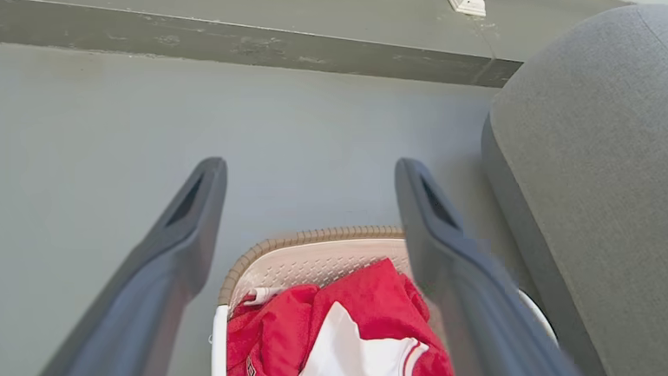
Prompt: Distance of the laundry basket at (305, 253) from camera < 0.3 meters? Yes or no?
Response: no

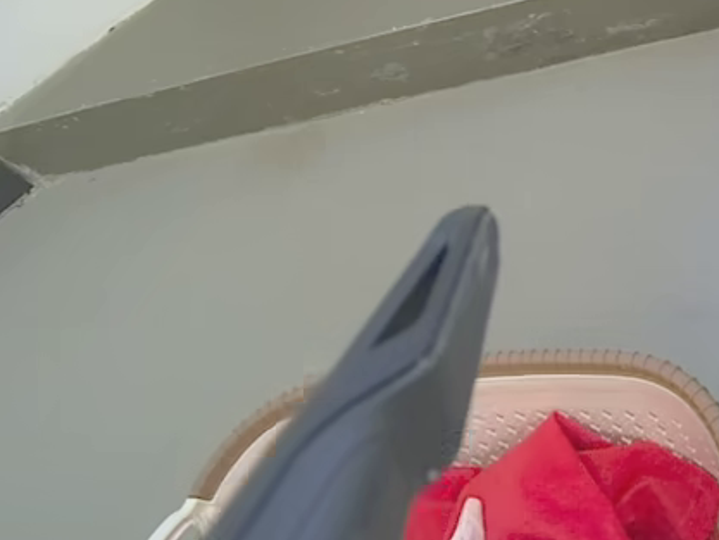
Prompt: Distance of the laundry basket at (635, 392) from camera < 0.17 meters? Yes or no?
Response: no

